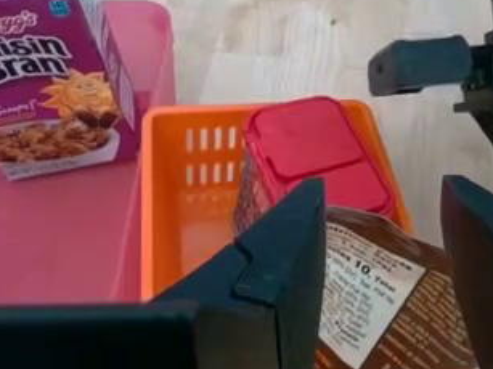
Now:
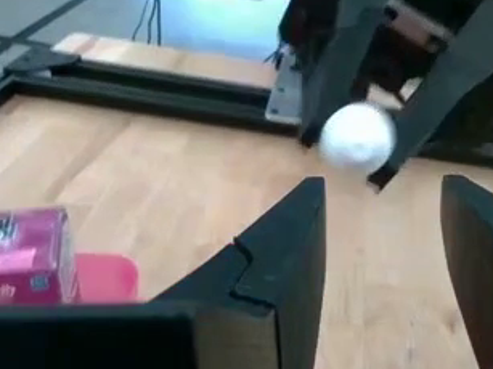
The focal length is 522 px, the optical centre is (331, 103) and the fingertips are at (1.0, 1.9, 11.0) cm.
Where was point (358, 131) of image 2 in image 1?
out of view
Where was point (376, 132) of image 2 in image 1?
out of view
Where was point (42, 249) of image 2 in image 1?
out of view
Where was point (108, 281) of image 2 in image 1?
[141, 26]
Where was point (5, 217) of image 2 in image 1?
out of view
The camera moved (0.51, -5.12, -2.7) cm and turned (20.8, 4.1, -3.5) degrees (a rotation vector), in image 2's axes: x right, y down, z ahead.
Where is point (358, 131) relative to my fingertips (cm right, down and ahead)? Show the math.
Same point in image 1: out of view, so can't triangulate
Depth ≈ 12.5 cm
Right of the camera = (x − centre x) × depth / focal length = (358 − 331) × 12.5 / 522 = 0.6 cm
Down from the camera = (y − centre y) × depth / focal length = (131 − 103) × 12.5 / 522 = 0.7 cm
Offset = (right, down, depth) − fingertips = (0.6, 0.7, 12.5) − (1.0, 1.9, 11.0) = (-0.4, -1.2, 1.5) cm
Is that point where the fingertips would close? no
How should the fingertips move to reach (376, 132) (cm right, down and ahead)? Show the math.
Same point in image 1: out of view, so can't triangulate
Depth ≈ 12.8 cm
Right of the camera = (x − centre x) × depth / focal length = (376 − 331) × 12.8 / 522 = 1.1 cm
Down from the camera = (y − centre y) × depth / focal length = (132 − 103) × 12.8 / 522 = 0.7 cm
Offset = (right, down, depth) − fingertips = (1.1, 0.7, 12.8) − (1.0, 1.9, 11.0) = (0.1, -1.2, 1.8) cm
Is that point where the fingertips would close? no
